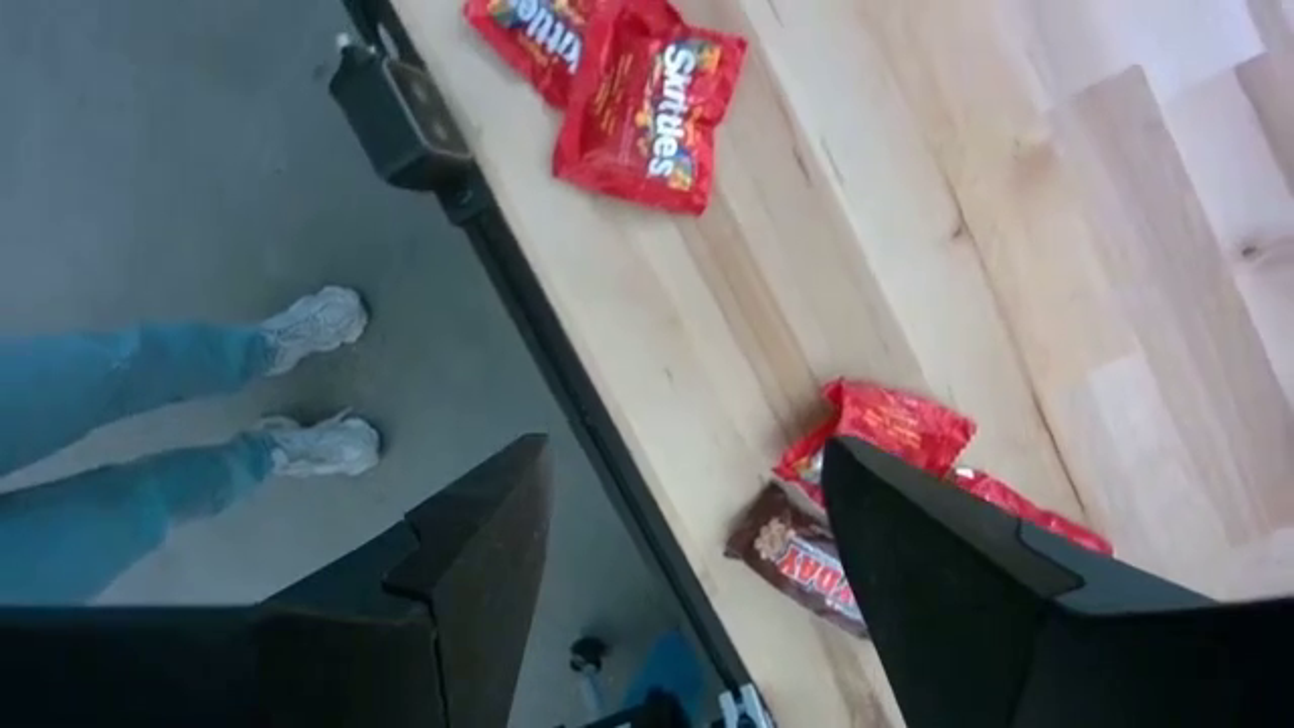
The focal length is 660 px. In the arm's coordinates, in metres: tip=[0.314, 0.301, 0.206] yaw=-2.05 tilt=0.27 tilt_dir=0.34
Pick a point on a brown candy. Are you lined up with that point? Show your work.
Brown candy: pixel (783, 544)
Going straight down, the gripper lands at: (752, 323)
Error right in the image ~ 0.019 m
Error up in the image ~ -0.099 m
Image right, in the arm's axes = (cos(yaw), sin(yaw)) = (cos(-2.05), sin(-2.05)) = (-0.461, -0.887)
Image up, in the arm's axes = (-sin(yaw), cos(yaw)) = (0.887, -0.461)
Move = error right * image right + error up * image up = 0.019 * (-0.461, -0.887) + (-0.099) * (0.887, -0.461) = (-0.097, 0.029) m
New position = tip + move = (0.314, 0.301) + (-0.097, 0.029) = (0.217, 0.330) m
Length of the move = sqrt((-0.097)**2 + 0.029**2) = 0.101 m
Lined up (within 0.02 m)? 0.101 >= 0.02, so no
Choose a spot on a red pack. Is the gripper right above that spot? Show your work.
Red pack: pixel (658, 69)
Going straight down, the gripper lands at: (752, 323)
Error right in the image ~ -0.042 m
Error up in the image ~ 0.110 m
Image right, in the arm's axes = (cos(yaw), sin(yaw)) = (cos(-2.05), sin(-2.05)) = (-0.461, -0.887)
Image up, in the arm's axes = (-sin(yaw), cos(yaw)) = (0.887, -0.461)
Move = error right * image right + error up * image up = -0.042 * (-0.461, -0.887) + 0.110 * (0.887, -0.461) = (0.117, -0.013) m
New position = tip + move = (0.314, 0.301) + (0.117, -0.013) = (0.431, 0.288) m
Length of the move = sqrt(0.117**2 + (-0.013)**2) = 0.118 m
Lined up (within 0.02 m)? 0.118 >= 0.02, so no
